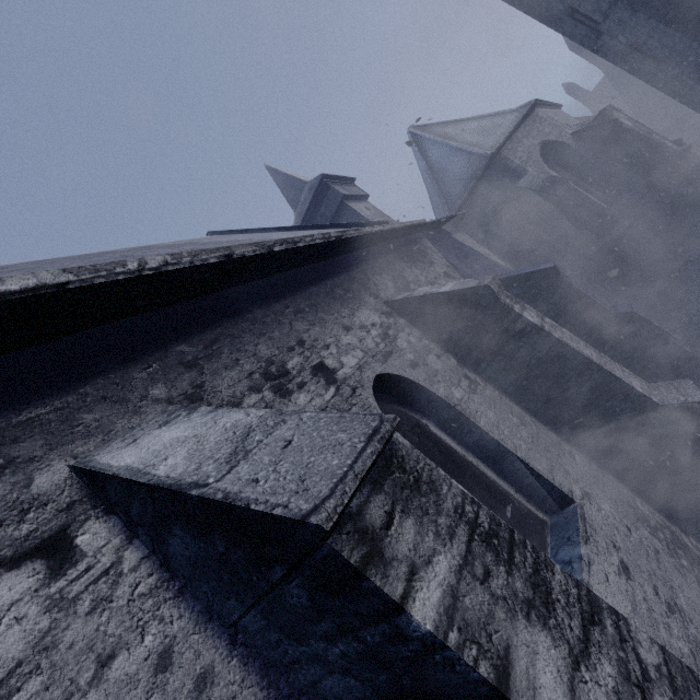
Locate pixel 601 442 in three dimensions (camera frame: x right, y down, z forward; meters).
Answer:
(3.46, 1.27, 4.82)

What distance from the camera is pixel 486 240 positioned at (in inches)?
587

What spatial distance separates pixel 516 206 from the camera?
14.3 meters

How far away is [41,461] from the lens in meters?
1.96

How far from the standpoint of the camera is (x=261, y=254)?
3.73 metres

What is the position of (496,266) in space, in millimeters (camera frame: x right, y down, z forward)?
(5410, -3100, 12969)

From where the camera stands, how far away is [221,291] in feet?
12.4

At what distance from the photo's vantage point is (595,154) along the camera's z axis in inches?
525

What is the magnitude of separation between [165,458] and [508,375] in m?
4.58

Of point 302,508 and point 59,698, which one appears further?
point 59,698

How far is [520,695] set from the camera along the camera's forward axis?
3.56ft

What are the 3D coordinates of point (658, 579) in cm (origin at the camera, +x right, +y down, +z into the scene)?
(330, 244, 373)

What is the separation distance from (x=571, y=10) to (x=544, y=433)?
10.2 meters

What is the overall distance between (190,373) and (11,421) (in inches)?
42.4

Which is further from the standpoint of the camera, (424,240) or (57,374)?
(424,240)

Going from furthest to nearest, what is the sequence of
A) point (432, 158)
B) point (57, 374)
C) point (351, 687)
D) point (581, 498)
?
point (432, 158) → point (581, 498) → point (57, 374) → point (351, 687)

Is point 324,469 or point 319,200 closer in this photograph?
point 324,469

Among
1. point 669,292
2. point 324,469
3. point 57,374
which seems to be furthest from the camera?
point 669,292

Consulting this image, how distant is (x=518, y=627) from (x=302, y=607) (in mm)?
815

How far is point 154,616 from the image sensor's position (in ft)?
5.64

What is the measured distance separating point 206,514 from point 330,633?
69cm

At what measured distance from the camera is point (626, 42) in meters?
8.14

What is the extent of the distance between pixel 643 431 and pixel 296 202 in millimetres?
21499
